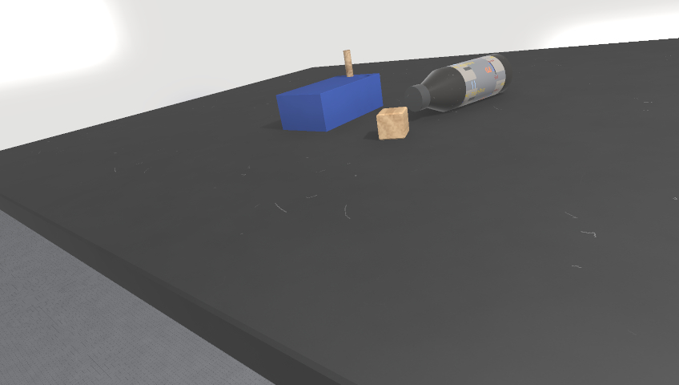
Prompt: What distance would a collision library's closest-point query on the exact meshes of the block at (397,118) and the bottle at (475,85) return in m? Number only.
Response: 0.037

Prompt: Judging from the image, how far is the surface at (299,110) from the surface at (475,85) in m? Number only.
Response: 0.221

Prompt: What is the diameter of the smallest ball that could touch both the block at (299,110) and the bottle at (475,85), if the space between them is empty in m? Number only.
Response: 0.080

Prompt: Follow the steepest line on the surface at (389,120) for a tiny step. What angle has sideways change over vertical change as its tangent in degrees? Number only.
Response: 0

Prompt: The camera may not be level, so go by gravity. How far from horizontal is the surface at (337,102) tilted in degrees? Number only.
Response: 90

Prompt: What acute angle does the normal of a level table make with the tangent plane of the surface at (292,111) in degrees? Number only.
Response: 0

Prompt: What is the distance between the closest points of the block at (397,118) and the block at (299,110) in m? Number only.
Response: 0.082

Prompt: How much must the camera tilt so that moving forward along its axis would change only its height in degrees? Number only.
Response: 68

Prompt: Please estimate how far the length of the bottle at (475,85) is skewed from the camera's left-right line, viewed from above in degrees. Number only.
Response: 35

